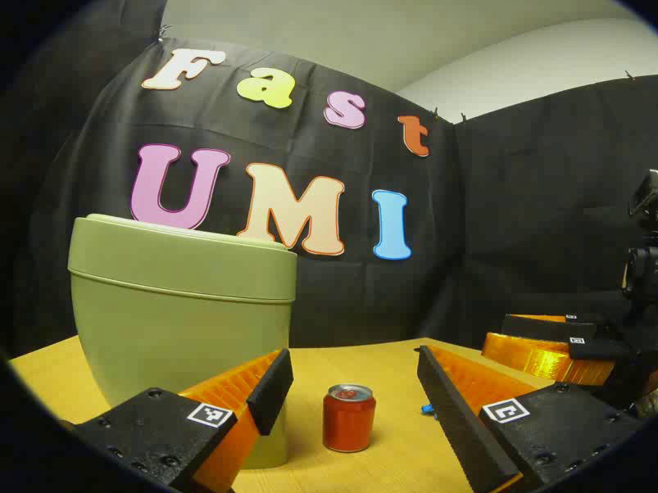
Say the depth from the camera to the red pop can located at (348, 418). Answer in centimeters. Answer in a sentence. The distance from the camera to the red pop can located at (348, 418) is 20.3 centimetres.
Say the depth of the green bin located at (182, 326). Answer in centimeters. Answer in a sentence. The distance from the camera to the green bin located at (182, 326) is 13.5 centimetres.
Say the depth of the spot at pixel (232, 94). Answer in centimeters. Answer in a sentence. The distance from the camera to the spot at pixel (232, 94) is 73.5 centimetres.
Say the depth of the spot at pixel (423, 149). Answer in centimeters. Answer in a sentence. The distance from the camera to the spot at pixel (423, 149) is 108.2 centimetres.
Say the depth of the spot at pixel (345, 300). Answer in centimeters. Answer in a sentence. The distance from the camera to the spot at pixel (345, 300) is 81.8 centimetres.
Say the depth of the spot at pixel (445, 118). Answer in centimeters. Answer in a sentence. The distance from the camera to the spot at pixel (445, 118) is 124.7 centimetres.
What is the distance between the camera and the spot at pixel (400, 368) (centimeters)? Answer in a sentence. In this image, the depth of the spot at pixel (400, 368) is roughly 55.5 centimetres.
